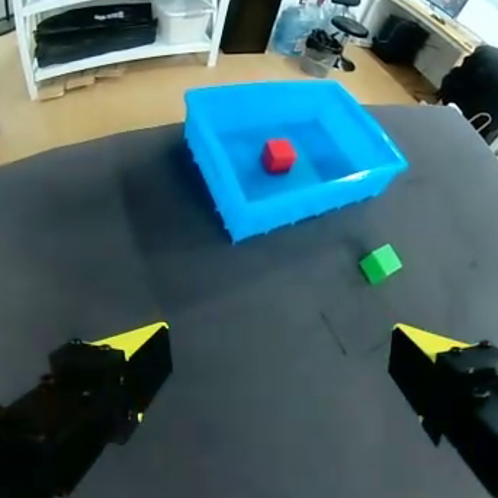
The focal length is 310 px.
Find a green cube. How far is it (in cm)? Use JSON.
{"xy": [384, 262], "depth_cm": 30.9}
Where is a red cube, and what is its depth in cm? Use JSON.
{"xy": [280, 156], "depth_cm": 34.2}
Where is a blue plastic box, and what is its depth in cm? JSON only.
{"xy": [347, 163], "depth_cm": 41.7}
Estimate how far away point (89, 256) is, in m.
0.251
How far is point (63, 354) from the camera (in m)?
0.066
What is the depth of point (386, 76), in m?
2.298
